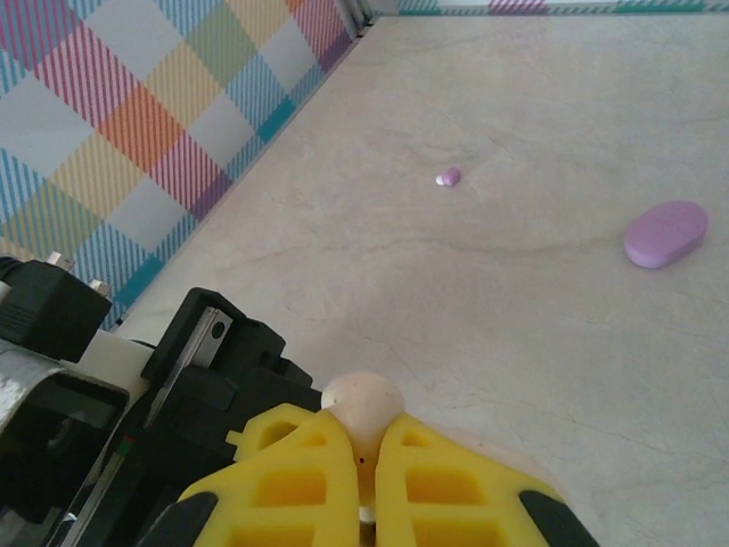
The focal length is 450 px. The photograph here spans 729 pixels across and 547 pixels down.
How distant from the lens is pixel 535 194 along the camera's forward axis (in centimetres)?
43.8

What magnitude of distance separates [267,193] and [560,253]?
394 mm

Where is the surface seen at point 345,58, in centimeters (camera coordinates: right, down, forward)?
(-2.2, -35.3, 72.6)

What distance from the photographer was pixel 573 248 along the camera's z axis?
1.290 ft

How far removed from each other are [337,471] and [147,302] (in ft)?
2.011

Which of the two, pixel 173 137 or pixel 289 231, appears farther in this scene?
pixel 173 137

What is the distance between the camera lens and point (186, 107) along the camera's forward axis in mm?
652

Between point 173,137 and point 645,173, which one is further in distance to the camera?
point 173,137

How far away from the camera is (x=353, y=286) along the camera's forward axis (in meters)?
0.475

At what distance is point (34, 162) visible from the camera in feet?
1.779

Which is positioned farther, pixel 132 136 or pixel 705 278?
pixel 132 136

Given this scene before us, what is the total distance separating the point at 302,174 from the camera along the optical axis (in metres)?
0.612

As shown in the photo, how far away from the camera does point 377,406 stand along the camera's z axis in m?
0.085

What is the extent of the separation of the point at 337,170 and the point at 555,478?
0.424 meters

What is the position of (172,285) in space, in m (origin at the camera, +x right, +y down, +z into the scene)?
(-0.253, 0.014, 0.606)

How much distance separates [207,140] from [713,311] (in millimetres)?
661

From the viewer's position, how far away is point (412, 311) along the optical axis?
0.429 metres
